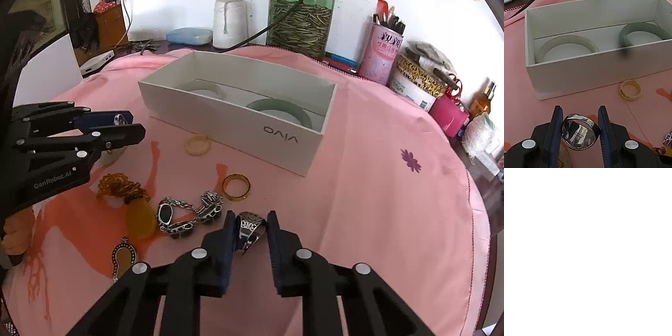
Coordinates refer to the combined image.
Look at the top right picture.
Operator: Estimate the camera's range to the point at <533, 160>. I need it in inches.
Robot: Looks like 2.9 inches.
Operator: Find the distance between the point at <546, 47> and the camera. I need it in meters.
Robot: Roughly 0.201 meters.
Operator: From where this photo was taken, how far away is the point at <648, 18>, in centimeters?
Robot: The camera is 23.5 centimeters from the point at <648, 18>.
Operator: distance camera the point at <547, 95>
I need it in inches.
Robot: It's roughly 6.2 inches from the lens.
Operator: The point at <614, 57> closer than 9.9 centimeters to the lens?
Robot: Nope.
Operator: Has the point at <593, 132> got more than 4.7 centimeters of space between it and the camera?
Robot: Yep.
